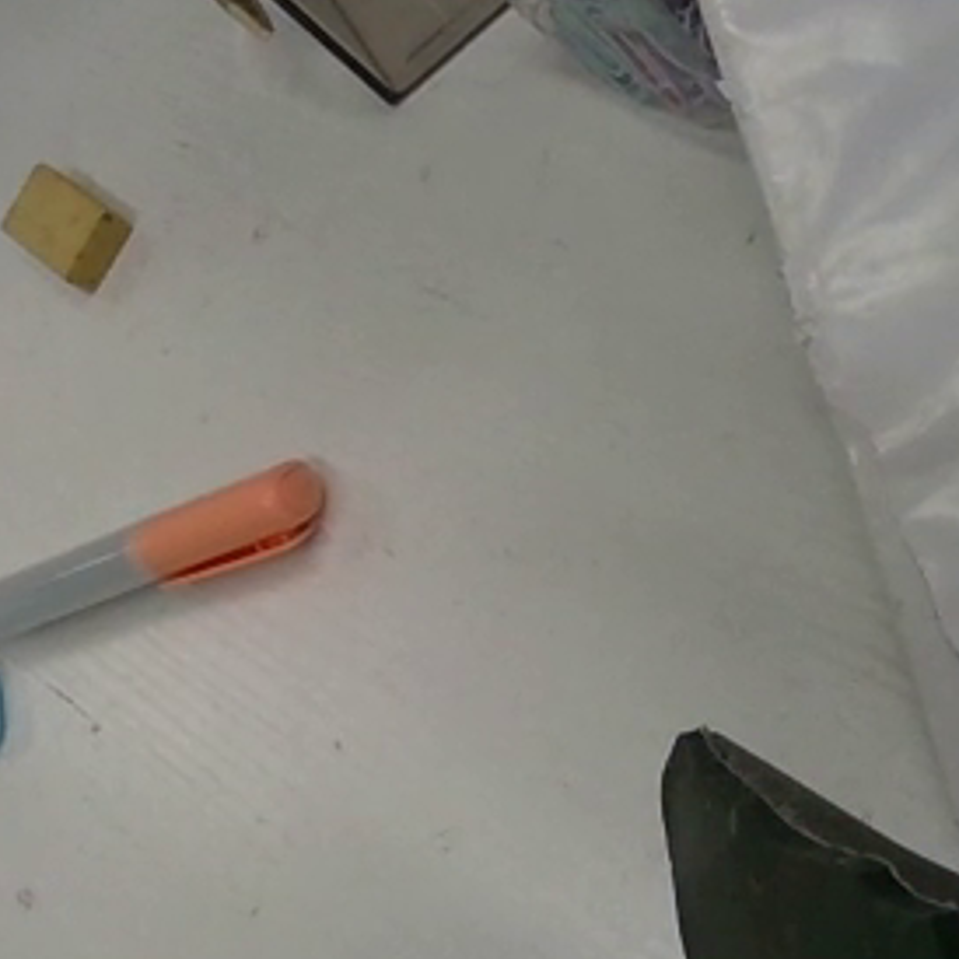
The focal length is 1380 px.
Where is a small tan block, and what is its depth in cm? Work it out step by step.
Pixel: (54, 222)
Opposite edges: (41, 262), (91, 194)
Size in pixels = √((91 − 41)² + (262 − 194)²) = 84 px
Real size ≈ 2.2 cm
Distance = focal length × real size / size in pixels = 1380 × 2.2 / 84 = 36.1 cm
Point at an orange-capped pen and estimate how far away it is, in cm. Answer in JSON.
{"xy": [257, 519], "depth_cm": 30.9}
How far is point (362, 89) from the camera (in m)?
0.337
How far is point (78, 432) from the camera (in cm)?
36.8
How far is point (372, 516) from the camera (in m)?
0.316
